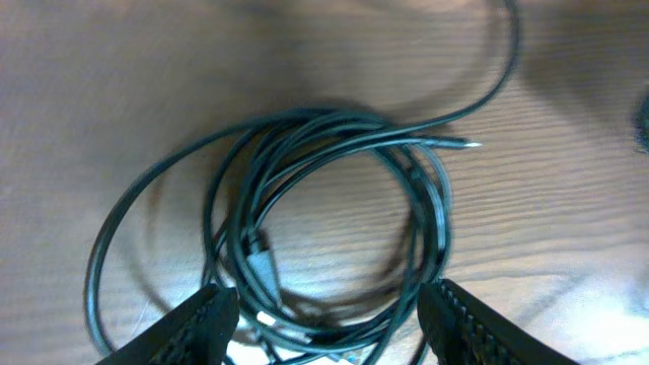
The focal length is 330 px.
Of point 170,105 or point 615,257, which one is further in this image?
point 615,257

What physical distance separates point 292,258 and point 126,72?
5.01 inches

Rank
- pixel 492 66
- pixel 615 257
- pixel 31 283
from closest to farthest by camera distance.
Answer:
pixel 31 283 < pixel 492 66 < pixel 615 257

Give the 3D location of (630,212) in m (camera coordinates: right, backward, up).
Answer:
(0.224, -0.241, -0.021)

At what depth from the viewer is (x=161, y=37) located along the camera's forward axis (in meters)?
0.167

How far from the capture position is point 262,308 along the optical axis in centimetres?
16.9

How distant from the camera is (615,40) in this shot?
0.241m

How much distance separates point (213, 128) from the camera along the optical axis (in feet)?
0.565

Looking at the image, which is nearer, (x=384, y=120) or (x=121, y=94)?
(x=121, y=94)

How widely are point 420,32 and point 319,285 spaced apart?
0.536 feet

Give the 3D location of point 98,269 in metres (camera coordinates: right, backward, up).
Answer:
(-0.111, -0.158, -0.042)

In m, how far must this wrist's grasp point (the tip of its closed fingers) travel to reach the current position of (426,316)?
0.029

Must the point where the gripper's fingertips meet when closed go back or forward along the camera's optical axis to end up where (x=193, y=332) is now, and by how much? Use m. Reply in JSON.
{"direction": "back", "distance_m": 0.022}

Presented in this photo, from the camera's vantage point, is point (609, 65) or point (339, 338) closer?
point (339, 338)

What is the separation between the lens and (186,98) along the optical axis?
0.169 metres

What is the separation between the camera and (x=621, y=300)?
0.779ft

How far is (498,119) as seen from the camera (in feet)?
0.705

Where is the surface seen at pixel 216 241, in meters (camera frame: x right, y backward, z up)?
(-0.058, -0.172, -0.031)

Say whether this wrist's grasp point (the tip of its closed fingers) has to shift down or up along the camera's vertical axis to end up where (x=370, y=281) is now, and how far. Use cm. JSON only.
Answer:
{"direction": "down", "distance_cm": 2.3}

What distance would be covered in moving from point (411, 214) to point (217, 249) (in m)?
0.112

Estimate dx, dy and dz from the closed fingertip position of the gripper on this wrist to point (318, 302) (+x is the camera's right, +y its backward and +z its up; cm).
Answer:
(-0.3, -8.9, -3.3)

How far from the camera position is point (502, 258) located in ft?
0.702

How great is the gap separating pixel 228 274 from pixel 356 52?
14.4cm

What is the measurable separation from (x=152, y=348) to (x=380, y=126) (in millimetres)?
158

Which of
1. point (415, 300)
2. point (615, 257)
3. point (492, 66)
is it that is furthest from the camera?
point (615, 257)

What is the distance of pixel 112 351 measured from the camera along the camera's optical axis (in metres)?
0.159

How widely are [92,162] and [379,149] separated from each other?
0.486ft
